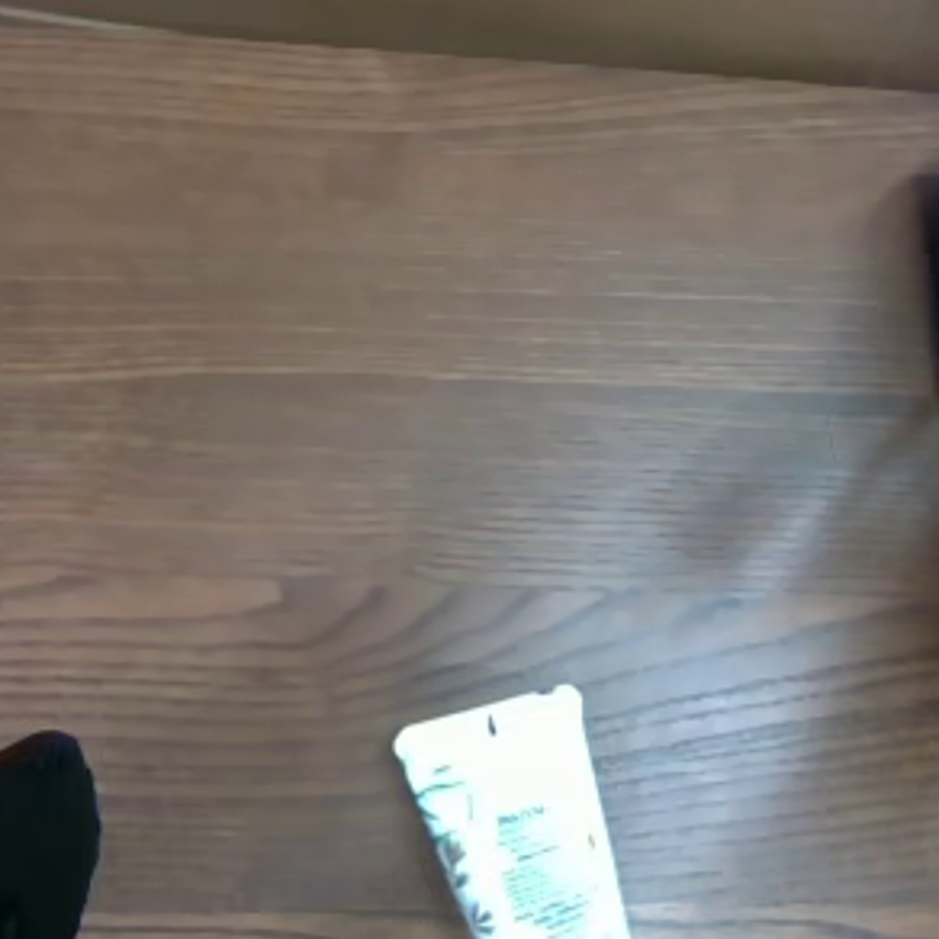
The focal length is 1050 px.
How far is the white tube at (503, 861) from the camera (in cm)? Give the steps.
Physical size ≈ 6.0 cm
Endpoints: (447, 874), (607, 840)
Apparent size = √((607 − 447)² + (874 − 840)²) = 164 px
Depth = focal length × physical size ÷ apparent size = 1050 × 6.0 ÷ 164 = 38.4 cm
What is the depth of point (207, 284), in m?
0.453
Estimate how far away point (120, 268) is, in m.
0.451
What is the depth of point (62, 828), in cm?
9.1
